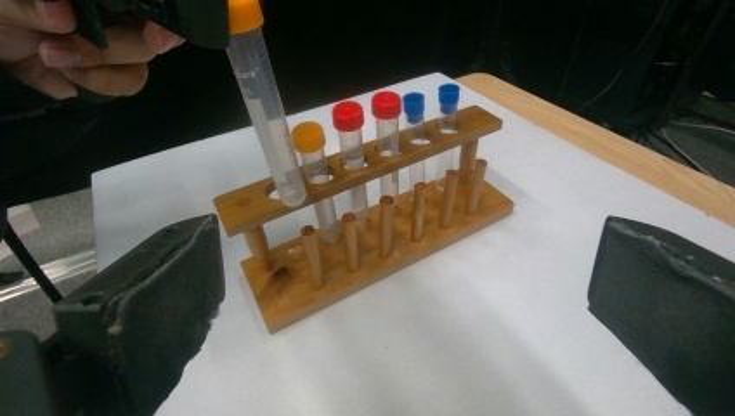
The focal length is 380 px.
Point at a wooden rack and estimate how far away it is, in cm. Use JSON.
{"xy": [307, 283], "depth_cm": 28.8}
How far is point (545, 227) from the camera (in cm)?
34.1
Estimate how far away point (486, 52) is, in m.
1.496
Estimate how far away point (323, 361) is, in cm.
25.7
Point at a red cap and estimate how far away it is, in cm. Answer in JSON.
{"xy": [387, 99], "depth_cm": 25.7}
